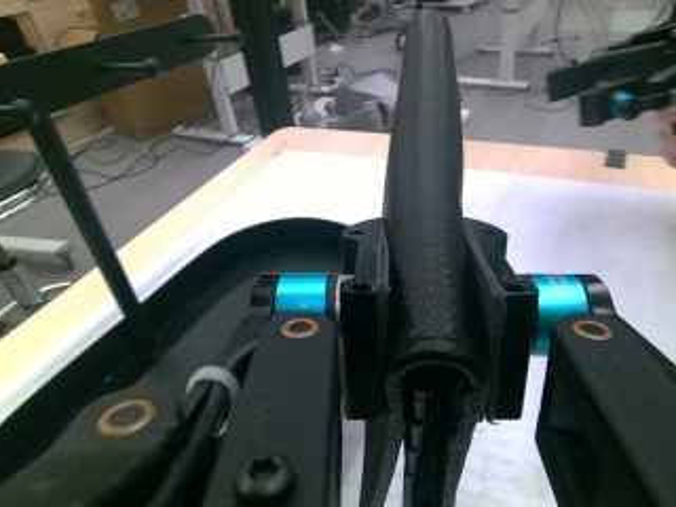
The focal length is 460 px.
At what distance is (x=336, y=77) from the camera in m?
2.763

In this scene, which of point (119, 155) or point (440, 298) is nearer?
point (440, 298)

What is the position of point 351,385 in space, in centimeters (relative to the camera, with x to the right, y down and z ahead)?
(0.3, 2.5, 8.6)

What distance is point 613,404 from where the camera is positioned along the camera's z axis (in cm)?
5.5

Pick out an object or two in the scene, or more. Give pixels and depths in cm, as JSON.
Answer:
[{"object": "strip", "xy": [427, 157], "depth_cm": 13.3}]

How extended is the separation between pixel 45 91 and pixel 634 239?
407 millimetres

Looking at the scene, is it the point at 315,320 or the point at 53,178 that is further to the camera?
the point at 53,178

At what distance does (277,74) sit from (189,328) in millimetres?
1072

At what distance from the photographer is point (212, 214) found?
47.9cm

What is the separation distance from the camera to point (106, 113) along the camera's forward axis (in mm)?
2522

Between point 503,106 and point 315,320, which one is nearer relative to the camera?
point 315,320

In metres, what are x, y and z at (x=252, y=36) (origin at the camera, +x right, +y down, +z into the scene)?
(-0.221, -0.566, 1.219)

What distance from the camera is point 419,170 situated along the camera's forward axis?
0.420ft

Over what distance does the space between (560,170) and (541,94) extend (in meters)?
2.141

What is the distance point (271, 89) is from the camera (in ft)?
4.190

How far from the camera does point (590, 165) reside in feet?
1.609

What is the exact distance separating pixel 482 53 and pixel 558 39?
19.25 inches

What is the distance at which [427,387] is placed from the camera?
8.5 cm
